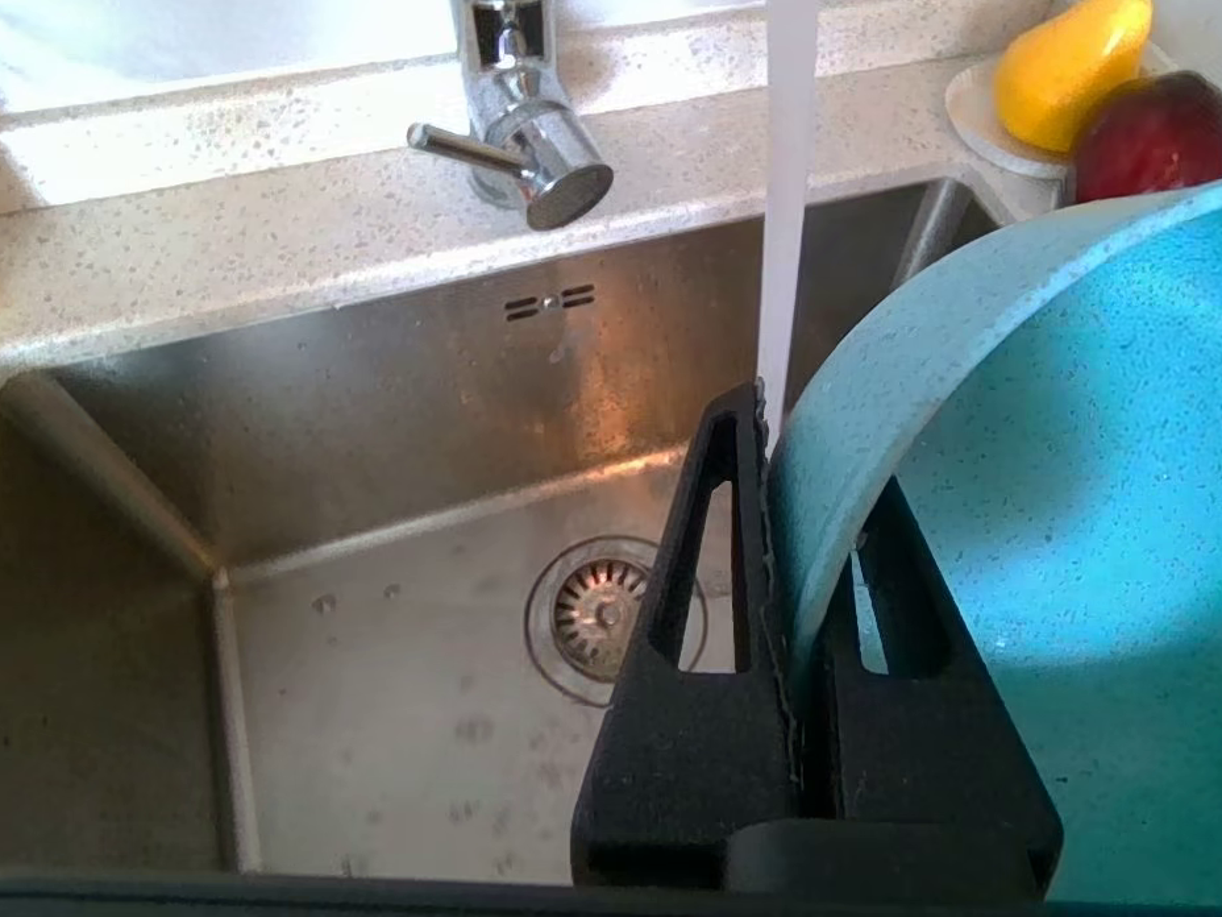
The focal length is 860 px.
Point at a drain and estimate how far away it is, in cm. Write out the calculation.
Pixel: (591, 583)
Endpoints: (555, 686), (608, 536)
Size in pixels = √((608 - 555)² + (686 - 536)²) = 159 px
True size ≈ 10.4 cm
Distance from the camera = focal length × true size / size in pixels = 860 × 10.4 / 159 = 56.3 cm
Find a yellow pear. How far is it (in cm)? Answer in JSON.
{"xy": [1072, 58], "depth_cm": 46.1}
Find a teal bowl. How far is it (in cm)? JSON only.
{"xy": [1189, 394], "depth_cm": 16.8}
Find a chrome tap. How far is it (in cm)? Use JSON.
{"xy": [527, 150], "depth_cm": 36.9}
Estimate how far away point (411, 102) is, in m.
0.445
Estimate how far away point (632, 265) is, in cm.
46.1
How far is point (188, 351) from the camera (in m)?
0.400
